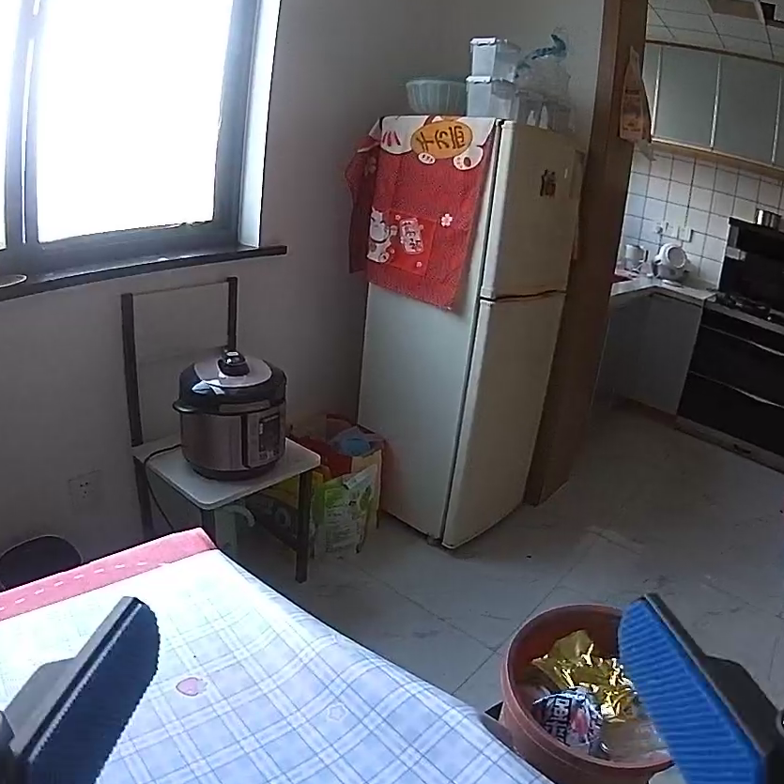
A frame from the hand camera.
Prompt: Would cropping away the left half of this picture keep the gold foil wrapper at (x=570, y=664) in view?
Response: yes

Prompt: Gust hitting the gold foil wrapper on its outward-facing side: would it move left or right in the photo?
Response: left

